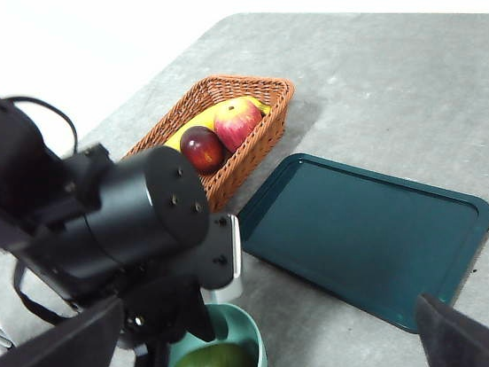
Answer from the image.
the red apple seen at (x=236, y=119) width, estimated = 6 centimetres
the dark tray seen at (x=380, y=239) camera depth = 42 centimetres
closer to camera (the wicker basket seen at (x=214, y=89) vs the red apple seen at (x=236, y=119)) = the red apple
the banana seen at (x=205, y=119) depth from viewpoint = 60 centimetres
